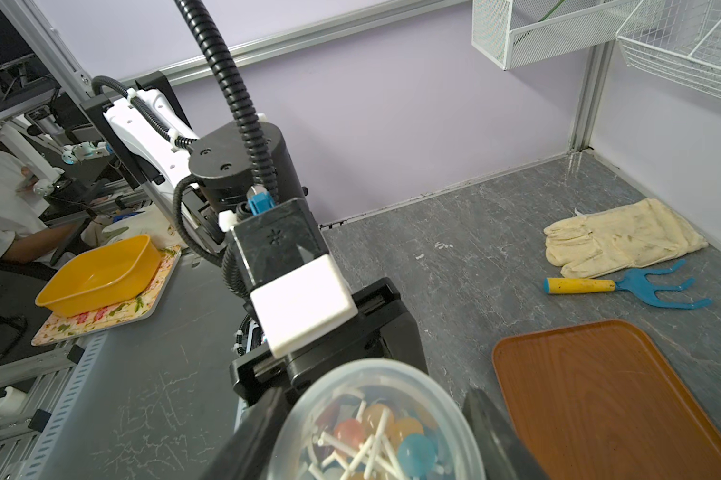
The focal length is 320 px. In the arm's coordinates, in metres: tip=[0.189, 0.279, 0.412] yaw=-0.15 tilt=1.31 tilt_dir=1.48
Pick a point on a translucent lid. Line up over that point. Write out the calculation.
Translucent lid: pixel (410, 473)
Spot straight below the gripper: (371, 411)
Gap right in the picture ≈ 0.009 m
Gap up in the picture ≈ -0.014 m
Picture right, in the arm's axes = (cos(yaw), sin(yaw)) = (cos(-0.15), sin(-0.15)) = (0.989, -0.149)
Picture up, in the arm's axes = (-sin(yaw), cos(yaw)) = (0.149, 0.989)
Move = gap right × picture right + gap up × picture up = 0.009 × (0.989, -0.149) + (-0.014) × (0.149, 0.989) = (0.007, -0.015) m
New position = tip + move = (0.189, 0.279) + (0.007, -0.015) = (0.196, 0.264) m
Length of the move = √(0.007² + (-0.015)²) = 0.017 m
Lined up already (within 0.02 m)? 0.017 < 0.02, so yes
